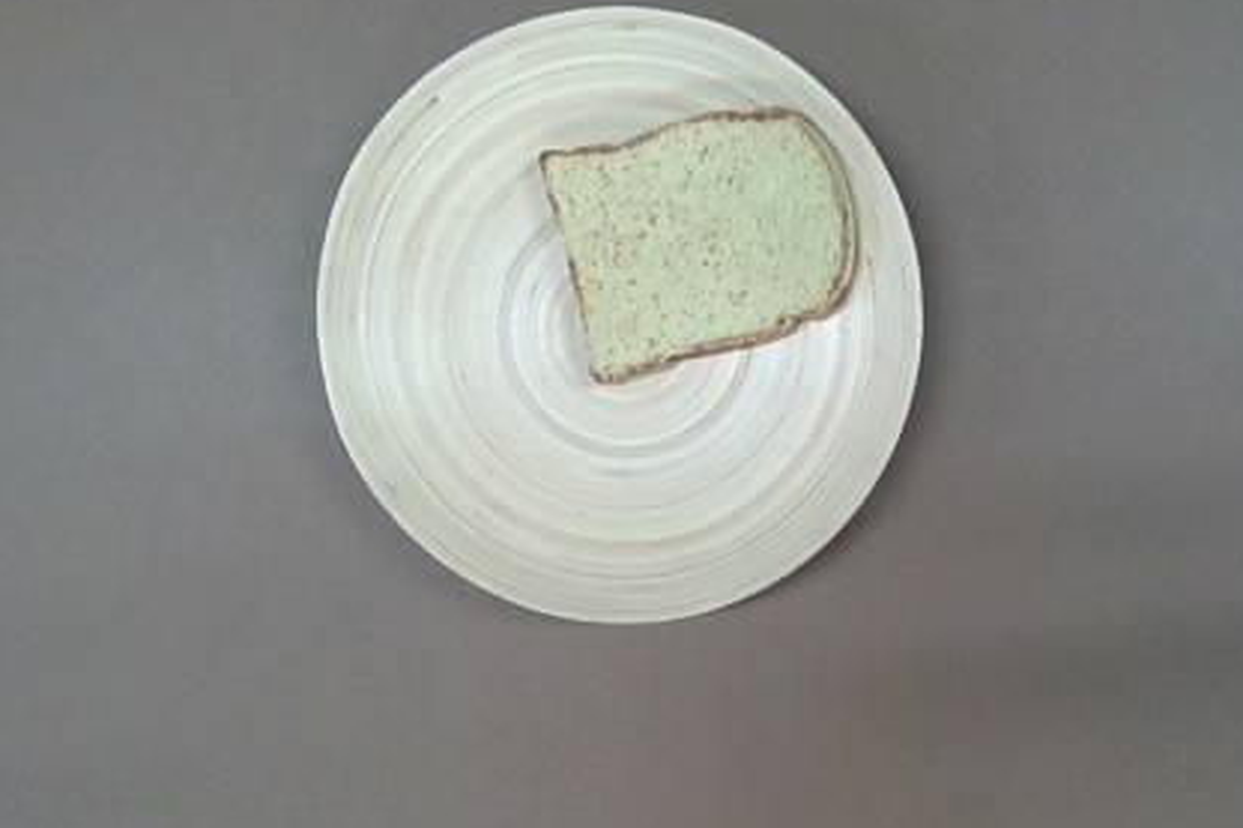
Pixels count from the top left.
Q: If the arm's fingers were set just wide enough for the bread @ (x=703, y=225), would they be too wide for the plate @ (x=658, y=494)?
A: No
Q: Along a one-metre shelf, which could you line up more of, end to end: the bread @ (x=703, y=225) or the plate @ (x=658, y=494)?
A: The bread
